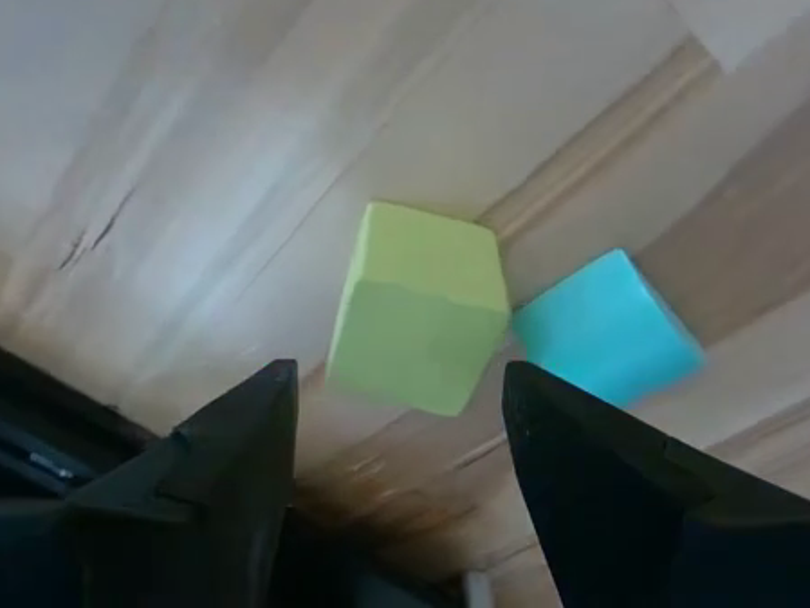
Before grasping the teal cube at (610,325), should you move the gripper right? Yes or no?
yes

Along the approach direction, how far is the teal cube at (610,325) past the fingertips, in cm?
1.8

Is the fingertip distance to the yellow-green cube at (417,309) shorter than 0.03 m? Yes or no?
yes

